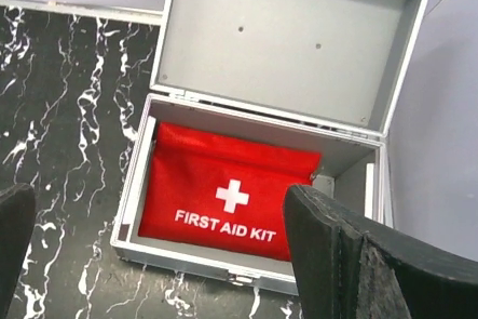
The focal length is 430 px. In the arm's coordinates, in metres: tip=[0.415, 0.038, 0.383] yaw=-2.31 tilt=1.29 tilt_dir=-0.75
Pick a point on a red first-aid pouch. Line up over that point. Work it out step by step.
Red first-aid pouch: at (218, 187)
Spot straight below the gripper: (153, 286)
Error right in the picture: about 0.071 m
Error up in the picture: about 0.101 m
Picture right, in the arm's axes = (cos(yaw), sin(yaw)) = (cos(-2.31), sin(-2.31)) = (-0.674, -0.739)
Picture up, in the arm's axes = (-sin(yaw), cos(yaw)) = (0.739, -0.674)
Move = error right * picture right + error up * picture up = 0.071 * (-0.674, -0.739) + 0.101 * (0.739, -0.674) = (0.027, -0.121) m
Goal = tip + move = (0.415, 0.038) + (0.027, -0.121) = (0.442, -0.083) m
Distance to move = sqrt(0.027^2 + (-0.121)^2) = 0.124 m
Lined up to begin with (within 0.02 m)? 0.124 >= 0.02, so no
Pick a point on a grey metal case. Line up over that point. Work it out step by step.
Grey metal case: at (285, 47)
Spot straight below the gripper: (153, 286)
Error right in the picture: about 0.138 m
Error up in the picture: about 0.234 m
Picture right, in the arm's axes = (cos(yaw), sin(yaw)) = (cos(-2.31), sin(-2.31)) = (-0.674, -0.739)
Picture up, in the arm's axes = (-sin(yaw), cos(yaw)) = (0.739, -0.674)
Move = error right * picture right + error up * picture up = 0.138 * (-0.674, -0.739) + 0.234 * (0.739, -0.674) = (0.080, -0.260) m
Goal = tip + move = (0.415, 0.038) + (0.080, -0.260) = (0.495, -0.222) m
Distance to move = sqrt(0.080^2 + (-0.260)^2) = 0.272 m
Lined up to begin with (within 0.02 m)? 0.272 >= 0.02, so no
